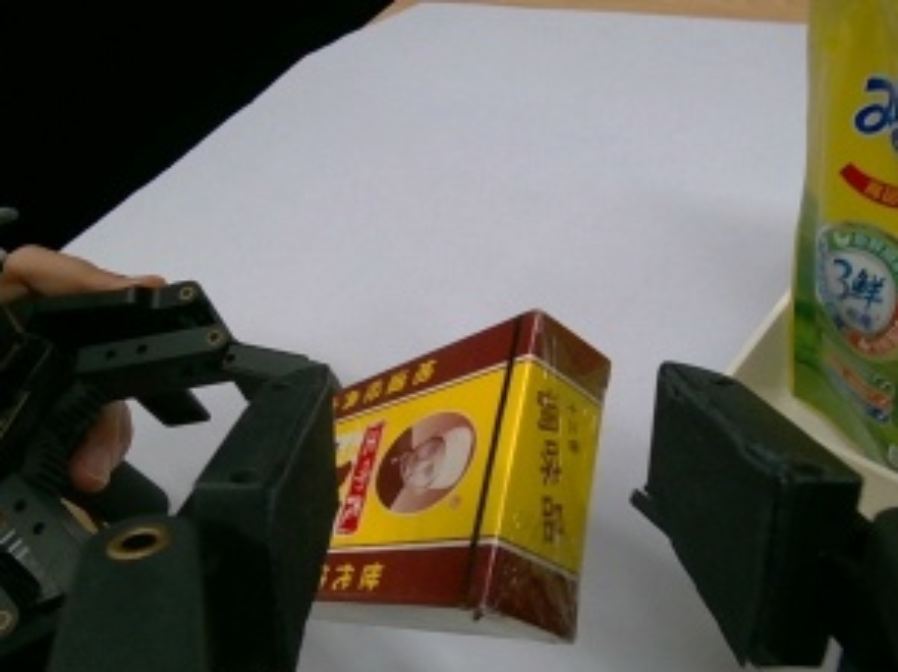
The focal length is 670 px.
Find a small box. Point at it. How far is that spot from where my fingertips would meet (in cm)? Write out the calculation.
Where the fingertips would meet: at (491, 405), depth ≈ 11.2 cm
Small box: at (468, 429), depth ≈ 13.4 cm
Forward = object depth − fingertip depth = 13.4 − 11.2 = 2.2 cm
Right of the fingertips ≈ -0.3 cm
Down from the fingertips ≈ 0.6 cm
Total distance = √(forward² + right² + down²) = √(2.2² + (-0.3)² + 0.6²) = 2.3 cm
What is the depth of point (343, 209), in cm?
46.6
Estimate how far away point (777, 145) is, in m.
0.366
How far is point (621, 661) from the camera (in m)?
0.234
